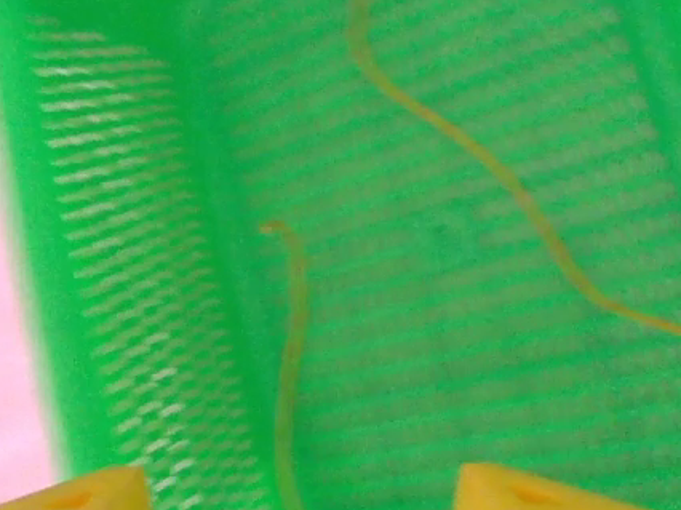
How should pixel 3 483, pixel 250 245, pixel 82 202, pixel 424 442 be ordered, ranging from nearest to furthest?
pixel 82 202
pixel 424 442
pixel 250 245
pixel 3 483

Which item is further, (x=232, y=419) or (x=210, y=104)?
(x=210, y=104)

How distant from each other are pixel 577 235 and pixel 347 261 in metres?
0.093

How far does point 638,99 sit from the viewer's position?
0.796 feet

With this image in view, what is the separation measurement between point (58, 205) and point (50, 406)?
0.072 m

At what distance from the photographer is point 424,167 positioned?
267 millimetres

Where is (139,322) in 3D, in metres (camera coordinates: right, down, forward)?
(-0.079, 0.026, 0.240)

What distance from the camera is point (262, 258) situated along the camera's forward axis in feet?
0.944

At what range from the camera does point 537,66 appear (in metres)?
0.254

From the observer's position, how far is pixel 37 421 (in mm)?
329

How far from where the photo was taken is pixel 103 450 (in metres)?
0.211

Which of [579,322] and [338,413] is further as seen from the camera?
[338,413]

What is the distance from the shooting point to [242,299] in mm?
288

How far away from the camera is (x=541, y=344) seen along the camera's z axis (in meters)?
0.252

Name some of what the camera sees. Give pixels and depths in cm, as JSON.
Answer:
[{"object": "green basket", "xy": [107, 291], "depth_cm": 23.1}]

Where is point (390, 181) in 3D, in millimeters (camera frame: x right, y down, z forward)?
(21, -31, 271)

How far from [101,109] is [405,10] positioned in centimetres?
13.4

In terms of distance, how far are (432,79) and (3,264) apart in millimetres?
250
